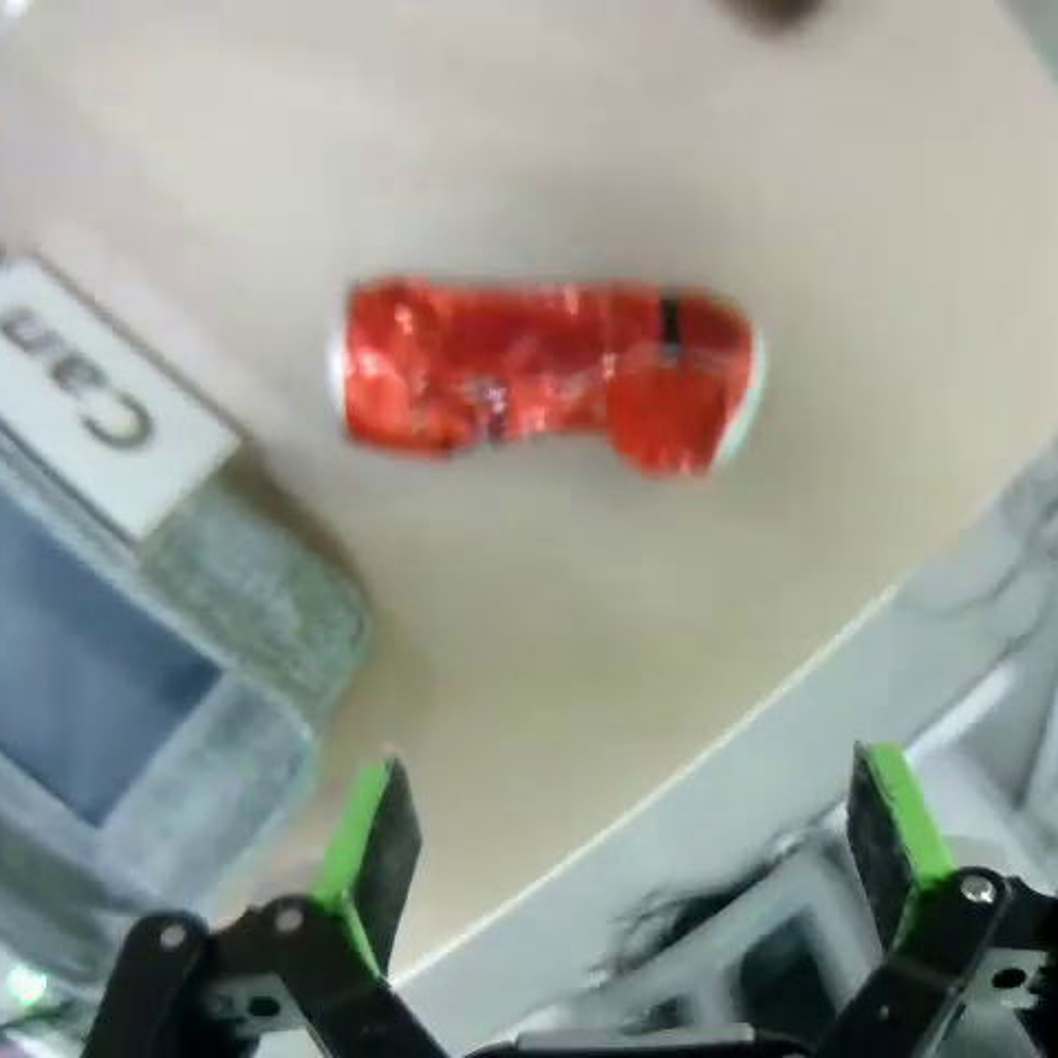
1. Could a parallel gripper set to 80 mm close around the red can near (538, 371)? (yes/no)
Yes
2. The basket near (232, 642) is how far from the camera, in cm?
Approximately 20.7 cm
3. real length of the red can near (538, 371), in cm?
Approximately 12.1 cm
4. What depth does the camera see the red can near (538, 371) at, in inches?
Approximately 8.9 in
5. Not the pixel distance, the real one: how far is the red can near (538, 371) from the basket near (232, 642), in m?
Approximately 0.117 m
